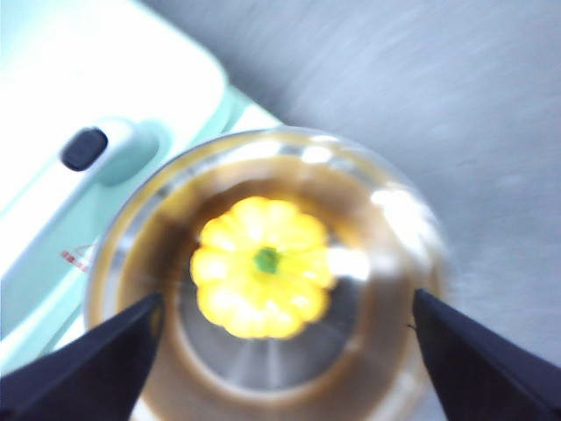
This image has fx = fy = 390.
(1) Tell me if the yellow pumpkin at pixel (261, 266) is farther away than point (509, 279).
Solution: no
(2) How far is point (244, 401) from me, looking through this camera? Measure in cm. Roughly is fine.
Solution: 21 cm
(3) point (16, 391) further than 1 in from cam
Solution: yes
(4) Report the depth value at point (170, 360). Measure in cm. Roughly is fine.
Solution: 20 cm
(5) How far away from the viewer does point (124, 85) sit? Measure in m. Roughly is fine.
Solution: 0.23 m
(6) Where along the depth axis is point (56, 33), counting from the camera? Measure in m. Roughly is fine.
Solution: 0.23 m
